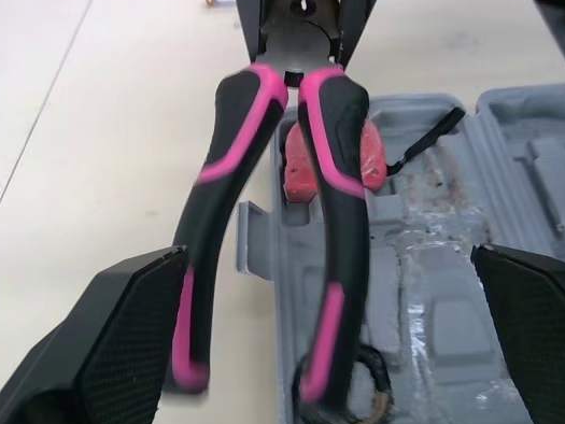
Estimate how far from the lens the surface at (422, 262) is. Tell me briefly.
Looks like 21.8 centimetres.
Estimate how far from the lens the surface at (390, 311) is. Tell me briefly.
Looks like 20.0 centimetres.
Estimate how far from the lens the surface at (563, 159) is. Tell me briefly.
Looks like 23.1 centimetres.
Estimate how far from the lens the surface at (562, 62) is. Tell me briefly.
Looks like 29.9 centimetres.
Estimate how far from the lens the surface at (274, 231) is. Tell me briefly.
Looks like 22.6 centimetres.
